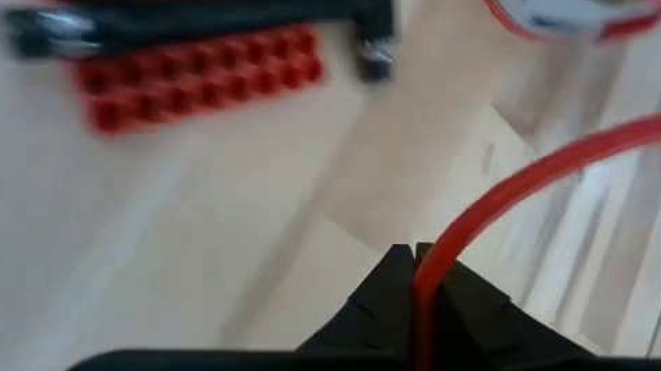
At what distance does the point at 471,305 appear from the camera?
69 millimetres

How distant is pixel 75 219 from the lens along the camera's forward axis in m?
0.116

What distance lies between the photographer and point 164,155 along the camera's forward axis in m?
0.126

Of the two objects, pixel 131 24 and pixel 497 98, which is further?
pixel 497 98

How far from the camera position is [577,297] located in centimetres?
23.1

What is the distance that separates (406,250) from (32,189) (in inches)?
3.56

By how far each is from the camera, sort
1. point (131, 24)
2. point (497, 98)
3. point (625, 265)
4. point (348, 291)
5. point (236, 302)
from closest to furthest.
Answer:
point (131, 24)
point (236, 302)
point (348, 291)
point (497, 98)
point (625, 265)

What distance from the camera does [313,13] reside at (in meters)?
0.129

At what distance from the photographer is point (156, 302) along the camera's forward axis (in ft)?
0.415

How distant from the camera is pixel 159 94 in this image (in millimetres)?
110

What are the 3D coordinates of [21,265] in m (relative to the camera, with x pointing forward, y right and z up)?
(0.111, -0.074, -0.019)

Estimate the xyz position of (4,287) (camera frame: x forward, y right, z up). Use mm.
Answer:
(110, -77, -24)

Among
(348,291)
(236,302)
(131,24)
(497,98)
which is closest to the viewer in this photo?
(131,24)

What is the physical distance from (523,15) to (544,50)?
0.107 feet

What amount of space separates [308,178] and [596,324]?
202mm

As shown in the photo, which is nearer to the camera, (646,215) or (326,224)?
(326,224)

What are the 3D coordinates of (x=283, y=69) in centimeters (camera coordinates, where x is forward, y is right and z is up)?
(12.8, -1.3, 3.3)

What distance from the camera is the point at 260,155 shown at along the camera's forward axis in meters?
0.140

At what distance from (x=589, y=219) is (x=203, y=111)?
21.4 centimetres

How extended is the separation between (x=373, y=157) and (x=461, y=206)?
0.050m

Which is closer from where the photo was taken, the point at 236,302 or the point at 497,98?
the point at 236,302

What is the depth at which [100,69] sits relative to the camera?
0.104 m

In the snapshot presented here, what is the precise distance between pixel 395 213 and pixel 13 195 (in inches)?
4.52
